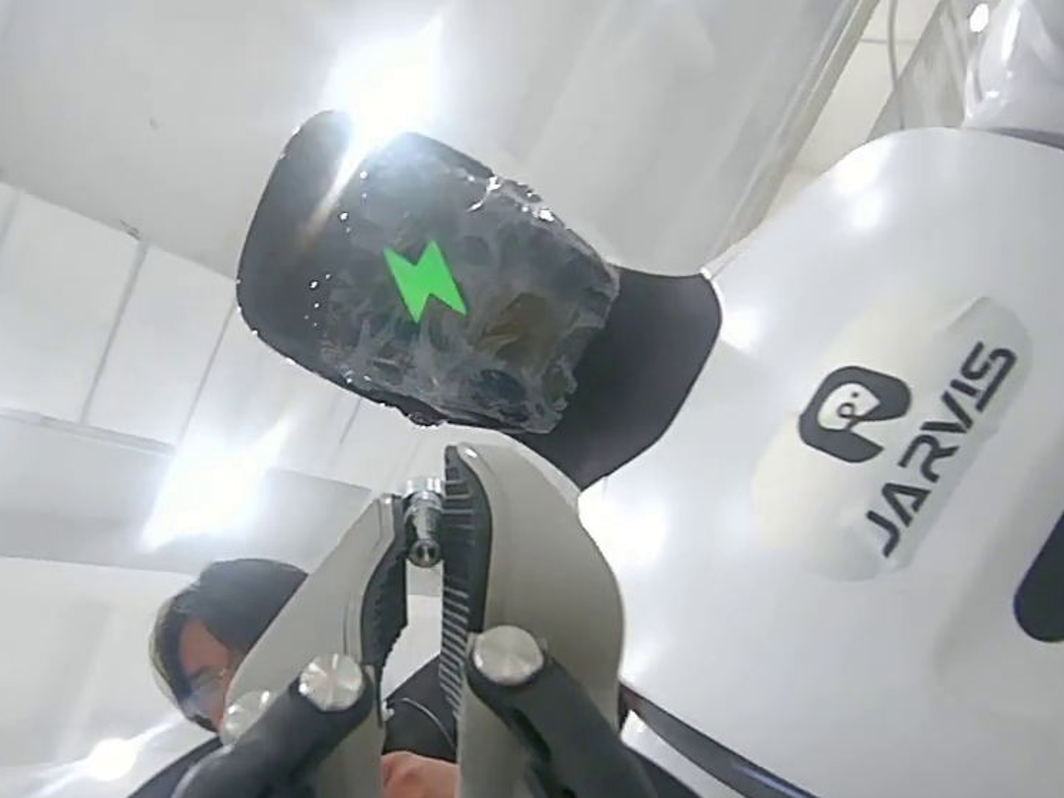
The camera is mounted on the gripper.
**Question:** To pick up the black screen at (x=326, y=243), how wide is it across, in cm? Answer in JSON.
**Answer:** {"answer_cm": 15.6}

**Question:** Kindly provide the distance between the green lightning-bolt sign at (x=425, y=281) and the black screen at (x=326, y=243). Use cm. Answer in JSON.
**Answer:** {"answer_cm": 6.5}

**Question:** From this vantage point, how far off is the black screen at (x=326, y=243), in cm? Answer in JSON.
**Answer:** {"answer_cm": 37.9}

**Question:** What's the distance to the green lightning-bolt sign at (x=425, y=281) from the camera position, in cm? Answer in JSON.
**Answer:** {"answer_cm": 37.1}

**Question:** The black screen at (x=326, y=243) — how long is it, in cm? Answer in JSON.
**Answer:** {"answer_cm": 22.3}

